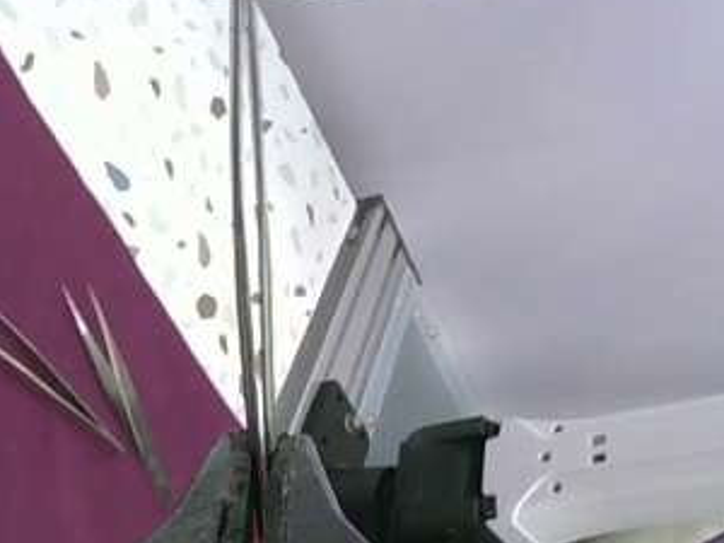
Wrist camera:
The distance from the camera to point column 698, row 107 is 69.6 cm.
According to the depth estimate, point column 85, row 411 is 45.0 cm from the camera.
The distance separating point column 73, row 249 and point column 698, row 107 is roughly 46.6 cm.
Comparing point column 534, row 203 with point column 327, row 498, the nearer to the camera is point column 327, row 498.
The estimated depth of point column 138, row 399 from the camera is 48.8 cm.
